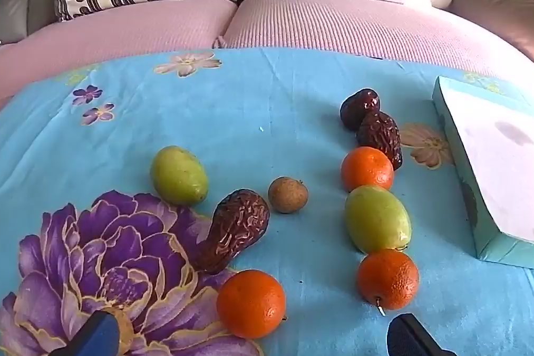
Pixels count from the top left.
Verify: width of the wrinkled dark date at [240, 217] > 4 centimetres? Answer in JSON.
=> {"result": false}
How far into the scene is the green fruit at [378, 224], counting from the camera in cm? Roughly is fine. Answer in JSON.
=> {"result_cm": 18}
How wide does the small brown fruit at [287, 193] measure in cm? Roughly is fine. Answer in JSON.
=> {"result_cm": 3}
Could you tell me how far apart the blue cloth at [47, 226] and the small brown fruit at [287, 193] really are in cm? Roughly is fine. Answer in JSON.
=> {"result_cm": 18}
